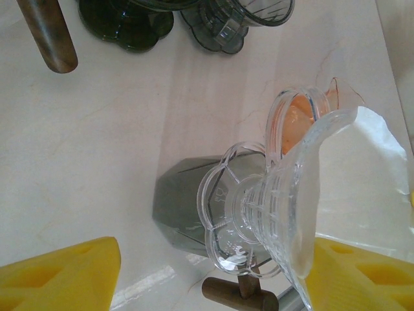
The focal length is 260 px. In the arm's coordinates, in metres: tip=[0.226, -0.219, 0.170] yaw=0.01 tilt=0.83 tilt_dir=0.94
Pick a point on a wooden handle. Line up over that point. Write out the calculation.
Wooden handle: pixel (239, 298)
Spot straight below the gripper: (115, 224)
Gap right in the image ≈ 0.083 m
Gap up in the image ≈ -0.058 m
Image right, in the arm's axes = (cos(yaw), sin(yaw)) = (cos(0.01), sin(0.01)) = (1.000, 0.010)
Image up, in the arm's axes = (-sin(yaw), cos(yaw)) = (-0.010, 1.000)
Move = gap right × image right + gap up × image up = 0.083 × (1.000, 0.010) + (-0.058) × (-0.010, 1.000) = (0.084, -0.057) m
Goal = tip + move = (0.226, -0.219) + (0.084, -0.057) = (0.310, -0.276) m
Distance to move = √(0.084² + (-0.057)²) = 0.102 m
Lined up already (within 0.02 m)? 0.102 ≥ 0.02, so no
